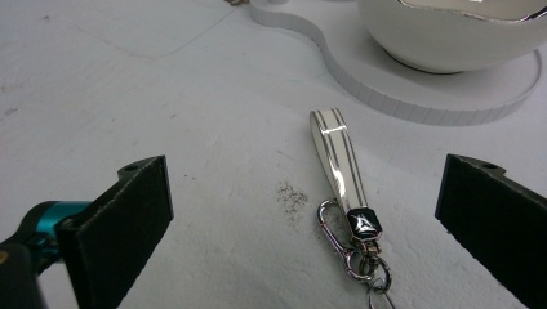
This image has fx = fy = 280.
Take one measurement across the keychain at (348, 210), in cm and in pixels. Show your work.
True size: about 2.7 cm
Edges: (318, 221), (367, 204)
Size in the image = sqrt((367 - 318)^2 + (221 - 204)^2) = 52 px
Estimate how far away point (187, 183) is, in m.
0.17
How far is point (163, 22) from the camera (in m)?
0.28
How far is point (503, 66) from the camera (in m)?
0.21
